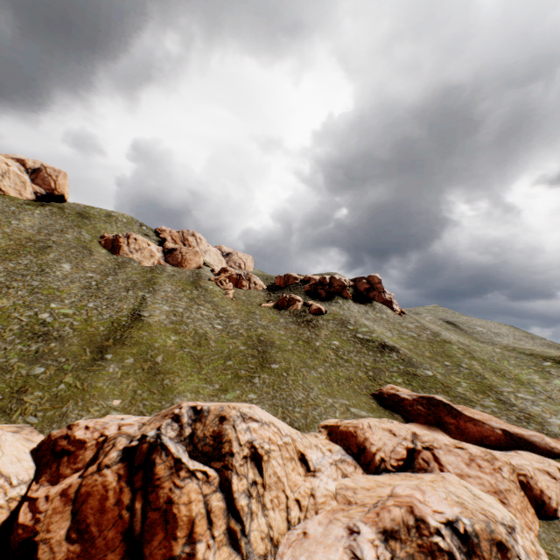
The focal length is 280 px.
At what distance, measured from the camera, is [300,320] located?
55875mm

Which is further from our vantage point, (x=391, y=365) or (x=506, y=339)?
(x=506, y=339)

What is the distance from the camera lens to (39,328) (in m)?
37.5

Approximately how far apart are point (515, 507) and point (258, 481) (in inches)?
789

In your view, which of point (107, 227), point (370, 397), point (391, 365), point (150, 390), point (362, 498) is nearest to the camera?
point (362, 498)

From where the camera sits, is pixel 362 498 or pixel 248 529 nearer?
pixel 248 529

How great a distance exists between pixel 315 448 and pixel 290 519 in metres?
6.50

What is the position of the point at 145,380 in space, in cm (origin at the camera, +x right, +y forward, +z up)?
(-1521, 3170, -1134)

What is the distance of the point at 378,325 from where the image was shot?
58281 millimetres

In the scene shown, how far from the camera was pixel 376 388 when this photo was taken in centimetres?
3788

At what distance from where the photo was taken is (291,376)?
119ft

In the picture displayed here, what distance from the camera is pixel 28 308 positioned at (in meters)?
40.9

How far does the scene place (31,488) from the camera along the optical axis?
55.4 feet

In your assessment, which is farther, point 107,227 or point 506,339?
point 107,227

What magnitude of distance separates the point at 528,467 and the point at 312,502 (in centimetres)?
1991

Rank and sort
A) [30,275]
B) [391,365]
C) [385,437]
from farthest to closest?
[30,275] → [391,365] → [385,437]

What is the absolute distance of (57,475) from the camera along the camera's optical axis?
57.6 feet

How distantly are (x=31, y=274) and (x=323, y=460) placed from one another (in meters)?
55.5

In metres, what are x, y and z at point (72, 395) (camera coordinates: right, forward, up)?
(-20.54, 27.67, -11.37)

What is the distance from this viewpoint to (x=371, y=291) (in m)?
70.8

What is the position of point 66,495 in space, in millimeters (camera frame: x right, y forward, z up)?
(-12068, 15859, -12217)

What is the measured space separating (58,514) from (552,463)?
39885 millimetres

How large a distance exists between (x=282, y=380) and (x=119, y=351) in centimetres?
2107
